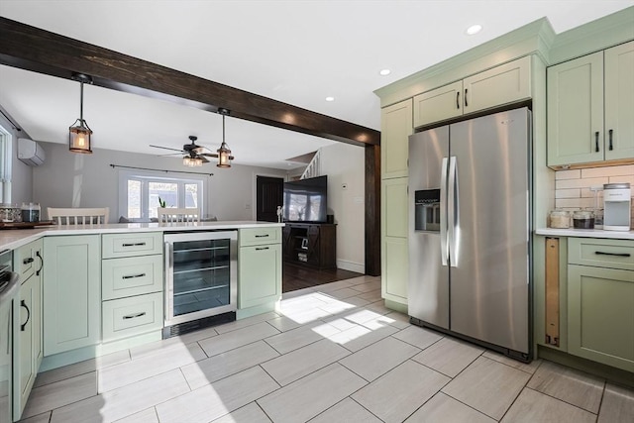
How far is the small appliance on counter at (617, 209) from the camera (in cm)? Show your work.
Edge pixels: (617, 183), (617, 230)
True span ≈ 32.4 cm
Span in pixels = 230 - 183 = 47 px
Focal length ≈ 270 px
Distance from the camera = focal length * true span / span in pixels = 270 * 32.4 / 47 = 186.1 cm
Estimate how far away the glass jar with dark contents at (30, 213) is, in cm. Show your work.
Edge pixels: (30, 202), (30, 222)
True span ≈ 15.6 cm
Span in pixels = 222 - 202 = 20 px
Distance from the camera = focal length * true span / span in pixels = 270 * 15.6 / 20 = 210.6 cm
